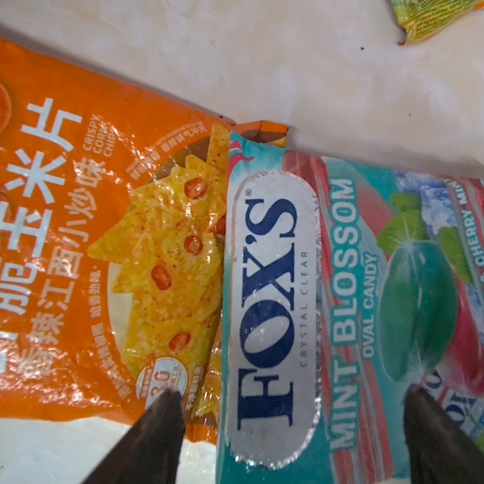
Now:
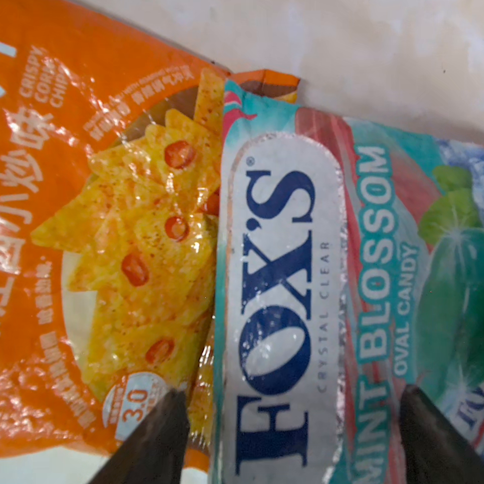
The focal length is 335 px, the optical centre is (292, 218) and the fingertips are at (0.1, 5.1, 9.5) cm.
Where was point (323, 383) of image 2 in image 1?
[304, 360]
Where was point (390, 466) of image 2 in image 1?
[361, 431]
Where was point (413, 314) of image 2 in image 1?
[377, 308]
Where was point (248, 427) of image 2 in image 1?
[247, 392]
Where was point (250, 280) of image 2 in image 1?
[248, 281]
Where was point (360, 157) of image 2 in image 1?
[332, 187]
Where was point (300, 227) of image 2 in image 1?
[286, 241]
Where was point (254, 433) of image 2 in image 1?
[251, 397]
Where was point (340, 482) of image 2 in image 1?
[320, 441]
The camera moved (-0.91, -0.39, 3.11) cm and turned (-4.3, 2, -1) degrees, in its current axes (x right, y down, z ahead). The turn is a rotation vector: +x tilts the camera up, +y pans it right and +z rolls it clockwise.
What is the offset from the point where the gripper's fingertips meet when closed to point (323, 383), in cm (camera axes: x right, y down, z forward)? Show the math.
Same point in image 1: (304, 360)
Lens distortion: small
Without the rotation = (304, 360) rotated by (4.3, -2, 1) degrees = (290, 331)
Parallax in y = 331 − 383 = -52 px
Pixels from centre = 331 − 218 = 113 px
Depth = (focal length × move down − pixels from centre × move ahead) / parallax = (335 × (-0.39) − 113 × 3.11) / (-52) = (-130.65 − 351.43) / (-52) = -482.08 / (-52) = 9.3 cm
Right of the camera ≈ 0.9 cm
Down from the camera ≈ 4.2 cm
Offset = (right, down, depth) − fingertips = (0.9, 4.2, 9.3) − (0.1, 5.1, 9.5) = (0.8, -0.9, -0.2) cm
Between the fingers? yes
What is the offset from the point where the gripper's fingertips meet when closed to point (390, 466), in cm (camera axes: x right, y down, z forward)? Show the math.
Same point in image 1: (361, 431)
Lens distortion: small
Without the rotation = (361, 431) rotated by (4.3, -2, 1) degrees = (343, 397)
Parallax in y = 397 − 466 = -69 px
Pixels from centre = 397 − 218 = 179 px
Depth = (focal length × move down − pixels from centre × move ahead) / parallax = (335 × (-0.39) − 179 × 3.11) / (-69) = (-130.65 − 556.69) / (-69) = -687.34 / (-69) = 10.0 cm
Right of the camera ≈ 2.9 cm
Down from the camera ≈ 6.9 cm
Offset = (right, down, depth) − fingertips = (2.9, 6.9, 10.0) − (0.1, 5.1, 9.5) = (2.8, 1.8, 0.5) cm
Between the fingers? no
